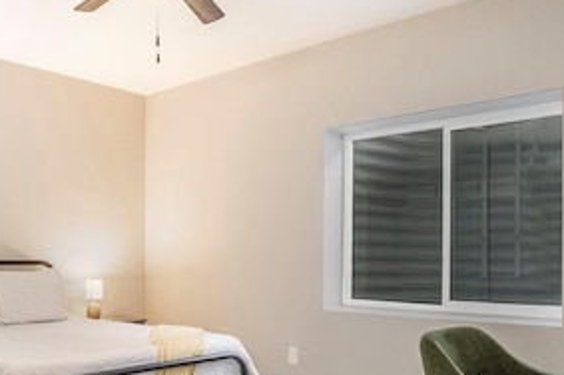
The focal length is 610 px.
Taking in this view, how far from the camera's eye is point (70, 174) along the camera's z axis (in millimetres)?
4994

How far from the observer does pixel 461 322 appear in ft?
12.4

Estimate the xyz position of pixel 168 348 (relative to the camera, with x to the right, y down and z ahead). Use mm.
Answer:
(-593, 833, 3017)

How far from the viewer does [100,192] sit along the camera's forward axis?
5209mm

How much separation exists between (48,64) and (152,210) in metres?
1.55

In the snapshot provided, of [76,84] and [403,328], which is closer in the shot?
[403,328]

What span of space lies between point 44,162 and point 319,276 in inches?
94.8

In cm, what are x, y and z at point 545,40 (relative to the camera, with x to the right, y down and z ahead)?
(141, -77, 361)

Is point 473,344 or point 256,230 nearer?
point 473,344

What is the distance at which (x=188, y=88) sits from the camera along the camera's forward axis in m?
5.36

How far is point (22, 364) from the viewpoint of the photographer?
2.41 meters

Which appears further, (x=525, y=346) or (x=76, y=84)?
(x=76, y=84)

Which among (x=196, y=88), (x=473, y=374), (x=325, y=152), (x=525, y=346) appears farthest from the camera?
(x=196, y=88)

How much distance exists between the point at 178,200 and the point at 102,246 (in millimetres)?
783

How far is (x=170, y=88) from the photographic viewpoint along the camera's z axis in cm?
550

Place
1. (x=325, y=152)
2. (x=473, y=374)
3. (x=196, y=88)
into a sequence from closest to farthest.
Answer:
(x=473, y=374) < (x=325, y=152) < (x=196, y=88)

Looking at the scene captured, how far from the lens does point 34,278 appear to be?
13.7ft

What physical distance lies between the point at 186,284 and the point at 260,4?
2476 millimetres

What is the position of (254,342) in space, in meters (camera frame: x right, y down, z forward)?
(-0.23, 1.23, 4.68)

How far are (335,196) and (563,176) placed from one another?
150 centimetres

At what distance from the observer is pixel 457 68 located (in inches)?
154

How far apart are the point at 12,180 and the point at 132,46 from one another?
55.2 inches

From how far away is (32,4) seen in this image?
3612 millimetres
